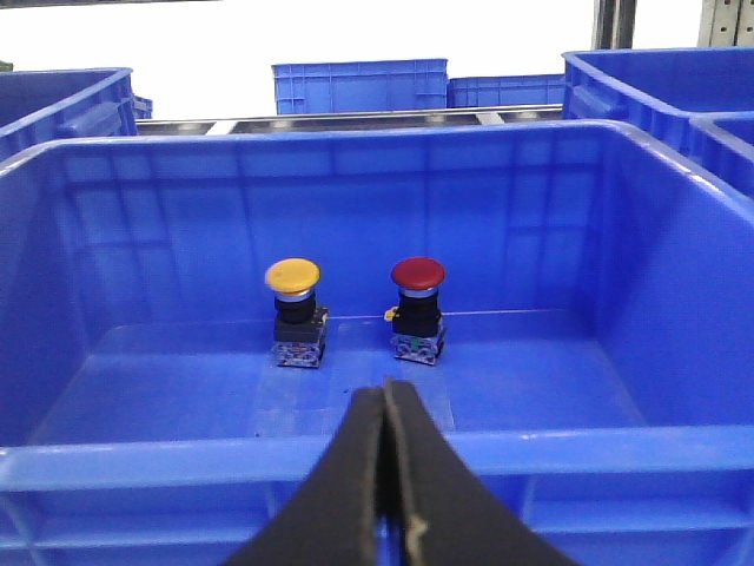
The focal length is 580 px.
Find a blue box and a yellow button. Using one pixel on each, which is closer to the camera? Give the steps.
Blue box: at (415, 83), depth ≈ 117.6 cm
Yellow button: at (295, 274), depth ≈ 39.6 cm
Comparison: 39.6 < 117.6
Closer: yellow button
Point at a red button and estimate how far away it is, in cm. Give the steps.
Pixel: (417, 274)
Edge pixels: (391, 273), (444, 273)
Size in pixels = 444 − 391 = 53 px
Physical size ≈ 3.6 cm
Distance from the camera = focal length × physical size ÷ size in pixels = 580 × 3.6 ÷ 53 = 39.4 cm
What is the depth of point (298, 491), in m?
0.078
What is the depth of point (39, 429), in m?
0.374
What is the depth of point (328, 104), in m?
1.193
